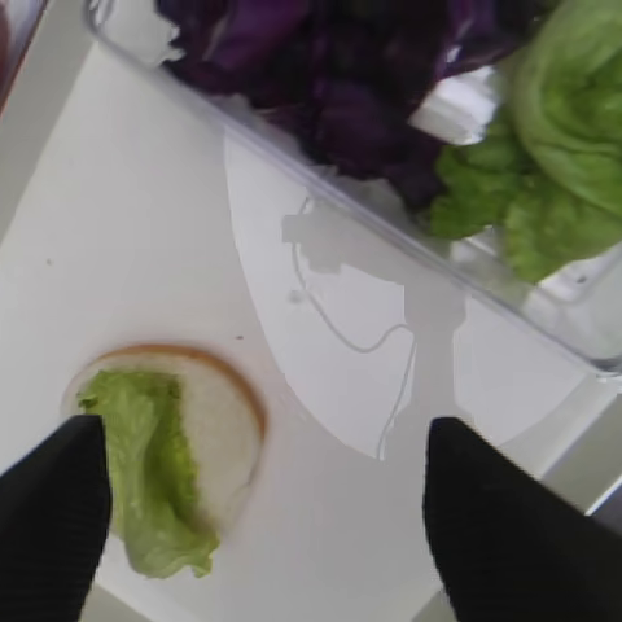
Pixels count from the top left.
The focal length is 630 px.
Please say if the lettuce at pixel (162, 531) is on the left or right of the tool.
Going by the photo, left.

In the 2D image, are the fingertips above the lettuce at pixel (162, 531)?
Yes.

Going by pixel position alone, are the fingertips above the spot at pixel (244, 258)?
No.

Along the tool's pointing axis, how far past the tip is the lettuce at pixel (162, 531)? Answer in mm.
91mm more.

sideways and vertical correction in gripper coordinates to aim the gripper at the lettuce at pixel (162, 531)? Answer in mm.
It's 39mm left and 99mm down.

